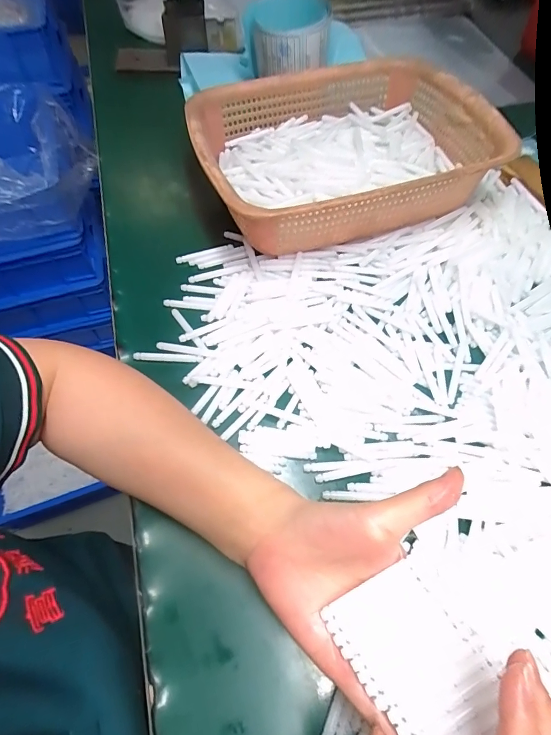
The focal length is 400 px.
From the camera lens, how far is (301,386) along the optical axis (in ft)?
1.088

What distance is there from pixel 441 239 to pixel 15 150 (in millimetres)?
878

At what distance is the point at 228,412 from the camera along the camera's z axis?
32.1 cm

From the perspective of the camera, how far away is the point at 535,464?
0.290 m

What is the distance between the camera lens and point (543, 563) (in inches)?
10.50

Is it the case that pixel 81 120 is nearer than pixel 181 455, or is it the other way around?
pixel 181 455

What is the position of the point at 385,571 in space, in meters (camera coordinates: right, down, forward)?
(0.058, 0.107, 0.209)

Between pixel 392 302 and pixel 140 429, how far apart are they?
0.831 ft

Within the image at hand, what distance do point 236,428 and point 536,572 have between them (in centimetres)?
23.0

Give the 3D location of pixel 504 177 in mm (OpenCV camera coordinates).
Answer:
(257, -213, 445)

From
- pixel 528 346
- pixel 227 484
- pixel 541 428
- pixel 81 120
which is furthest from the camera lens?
pixel 81 120

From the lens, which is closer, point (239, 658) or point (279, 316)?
point (239, 658)

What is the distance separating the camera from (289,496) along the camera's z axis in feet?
0.785

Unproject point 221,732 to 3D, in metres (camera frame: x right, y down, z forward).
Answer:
(-0.031, 0.209, 0.227)

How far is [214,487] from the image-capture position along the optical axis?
0.244 metres

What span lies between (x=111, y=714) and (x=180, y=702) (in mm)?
43

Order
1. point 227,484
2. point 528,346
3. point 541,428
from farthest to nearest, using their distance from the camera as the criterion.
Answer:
point 528,346 > point 541,428 > point 227,484

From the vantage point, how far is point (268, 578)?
0.724 feet

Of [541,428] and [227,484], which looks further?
[541,428]

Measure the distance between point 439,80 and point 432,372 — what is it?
0.313 meters

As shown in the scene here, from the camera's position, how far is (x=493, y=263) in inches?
15.09

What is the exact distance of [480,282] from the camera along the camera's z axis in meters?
0.377

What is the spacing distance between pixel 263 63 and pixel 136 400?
402 mm
